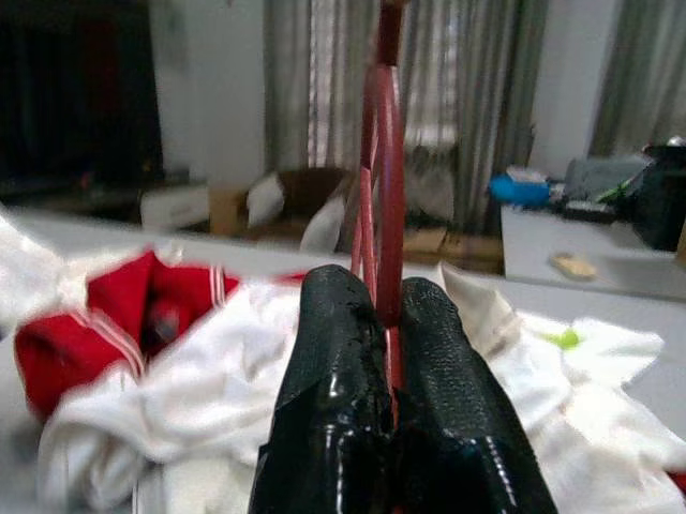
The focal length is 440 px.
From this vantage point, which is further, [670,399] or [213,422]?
[670,399]

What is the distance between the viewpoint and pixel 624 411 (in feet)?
1.065

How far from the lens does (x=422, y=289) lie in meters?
0.086

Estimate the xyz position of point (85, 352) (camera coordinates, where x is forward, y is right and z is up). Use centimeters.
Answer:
(33.6, -20.0, -7.6)

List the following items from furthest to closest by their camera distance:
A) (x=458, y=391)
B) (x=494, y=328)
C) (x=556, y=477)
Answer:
(x=494, y=328), (x=556, y=477), (x=458, y=391)

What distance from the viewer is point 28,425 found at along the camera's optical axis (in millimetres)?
415

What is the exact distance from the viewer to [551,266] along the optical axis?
895 mm

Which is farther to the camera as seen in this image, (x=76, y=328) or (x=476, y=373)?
(x=76, y=328)

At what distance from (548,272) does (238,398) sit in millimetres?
712

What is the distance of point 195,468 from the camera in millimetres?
304

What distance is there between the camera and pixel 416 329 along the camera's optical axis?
76 millimetres

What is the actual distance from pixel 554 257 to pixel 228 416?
79.2 cm

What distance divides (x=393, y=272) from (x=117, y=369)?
0.308 m

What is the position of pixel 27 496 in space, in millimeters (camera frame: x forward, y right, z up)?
(337, -243, -186)

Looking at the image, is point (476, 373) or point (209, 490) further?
point (209, 490)

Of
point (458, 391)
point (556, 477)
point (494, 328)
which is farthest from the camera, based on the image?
point (494, 328)

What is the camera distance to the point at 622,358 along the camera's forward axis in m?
0.539

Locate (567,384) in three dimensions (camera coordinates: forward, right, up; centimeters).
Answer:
(33.1, 16.9, -9.9)

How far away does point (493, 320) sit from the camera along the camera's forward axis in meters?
0.397

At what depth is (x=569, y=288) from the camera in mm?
793

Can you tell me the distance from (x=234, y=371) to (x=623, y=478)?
28.4 centimetres

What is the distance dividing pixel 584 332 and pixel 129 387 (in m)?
0.547

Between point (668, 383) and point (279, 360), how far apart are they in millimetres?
446
